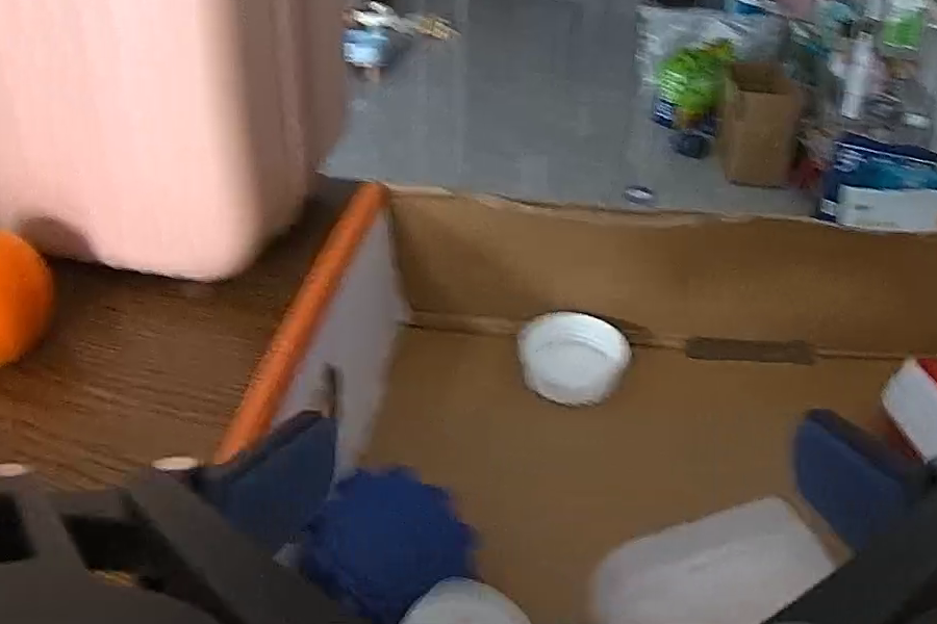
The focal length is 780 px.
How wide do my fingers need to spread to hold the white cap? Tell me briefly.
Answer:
That'd be about 4.4cm.
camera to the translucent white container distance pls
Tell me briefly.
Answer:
Around 19.0cm.
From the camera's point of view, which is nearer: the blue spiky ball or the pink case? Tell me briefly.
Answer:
Looks like the blue spiky ball.
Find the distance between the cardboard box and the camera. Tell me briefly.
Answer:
Depth: 28.9cm.
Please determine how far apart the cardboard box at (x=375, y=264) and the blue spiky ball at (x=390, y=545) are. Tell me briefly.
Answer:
roughly 11.6cm
